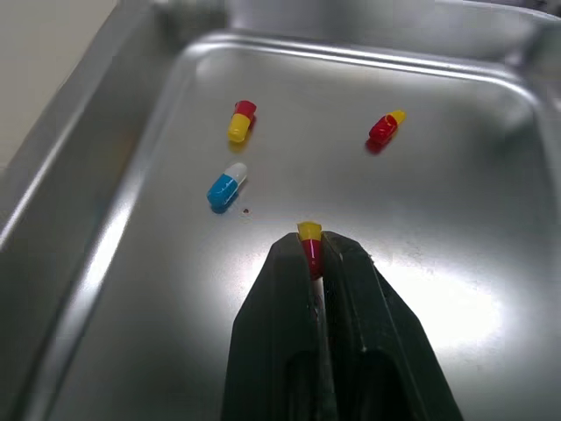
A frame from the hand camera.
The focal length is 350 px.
In terms of distance to the camera, which is greater: the point at (321, 143) or the point at (408, 238)? Answer: point at (321, 143)
I'd like the distance from the camera to the point at (531, 32). Give it in centimeters. Roughly is fine. Answer: 15
The point at (511, 48) vs the point at (532, 371), which is nearer the lens? Answer: point at (532, 371)
What is the distance between the camera and the point at (428, 65) (centimeters)? Roughly is fine. Answer: 16
